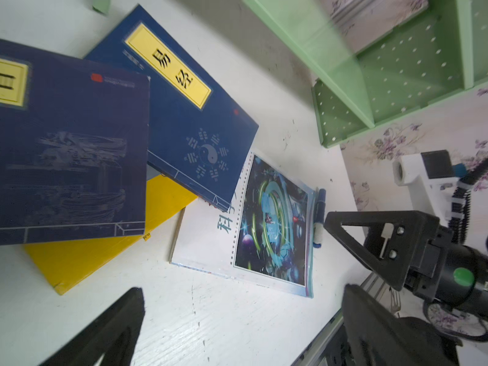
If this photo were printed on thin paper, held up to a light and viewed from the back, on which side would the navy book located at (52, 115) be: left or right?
Right.

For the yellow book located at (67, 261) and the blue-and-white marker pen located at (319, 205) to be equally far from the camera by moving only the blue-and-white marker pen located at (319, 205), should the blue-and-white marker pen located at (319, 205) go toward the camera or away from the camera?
Toward the camera.

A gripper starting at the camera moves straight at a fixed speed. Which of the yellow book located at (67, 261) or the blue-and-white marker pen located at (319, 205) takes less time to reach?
The yellow book.

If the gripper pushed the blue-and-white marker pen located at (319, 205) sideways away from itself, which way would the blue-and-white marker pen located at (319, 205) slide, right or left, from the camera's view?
Right.

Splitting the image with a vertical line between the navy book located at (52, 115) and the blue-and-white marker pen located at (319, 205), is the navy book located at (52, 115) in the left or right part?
Left.

